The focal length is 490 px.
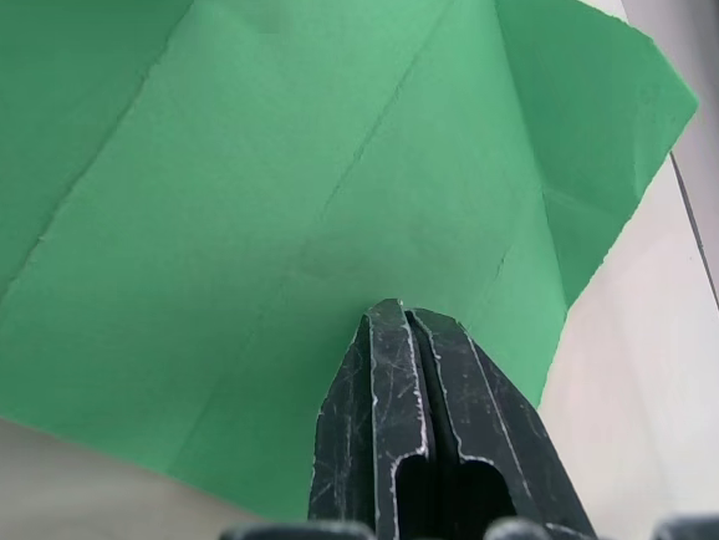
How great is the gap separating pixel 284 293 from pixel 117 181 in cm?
3.3

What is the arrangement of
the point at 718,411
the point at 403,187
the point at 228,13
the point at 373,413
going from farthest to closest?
1. the point at 718,411
2. the point at 403,187
3. the point at 228,13
4. the point at 373,413

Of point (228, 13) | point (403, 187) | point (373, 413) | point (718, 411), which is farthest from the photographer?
point (718, 411)

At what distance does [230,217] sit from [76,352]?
0.103 feet

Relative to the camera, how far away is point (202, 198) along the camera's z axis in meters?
0.083

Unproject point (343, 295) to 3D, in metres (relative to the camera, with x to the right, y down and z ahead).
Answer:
(-0.003, 0.005, 0.098)

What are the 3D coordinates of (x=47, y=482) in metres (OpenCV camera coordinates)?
(-0.048, 0.032, 0.076)

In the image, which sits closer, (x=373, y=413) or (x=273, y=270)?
(x=373, y=413)

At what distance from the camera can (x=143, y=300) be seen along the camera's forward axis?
3.05 inches

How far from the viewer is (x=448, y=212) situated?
0.367 feet

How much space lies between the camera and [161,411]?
0.079m

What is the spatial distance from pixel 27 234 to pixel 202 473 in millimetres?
46

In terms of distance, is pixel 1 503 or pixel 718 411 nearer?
pixel 1 503

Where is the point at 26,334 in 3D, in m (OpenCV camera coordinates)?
(-0.046, 0.009, 0.069)

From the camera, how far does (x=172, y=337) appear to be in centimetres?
8.0

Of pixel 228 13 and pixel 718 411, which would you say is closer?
pixel 228 13

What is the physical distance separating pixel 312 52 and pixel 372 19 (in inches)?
0.69

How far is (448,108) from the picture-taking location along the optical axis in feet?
0.369

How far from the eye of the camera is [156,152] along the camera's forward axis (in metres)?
0.078

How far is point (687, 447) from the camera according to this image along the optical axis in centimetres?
16.7

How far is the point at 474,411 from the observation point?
0.063 meters

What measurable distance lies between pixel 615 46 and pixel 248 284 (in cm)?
10.6

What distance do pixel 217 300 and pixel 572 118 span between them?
99 millimetres
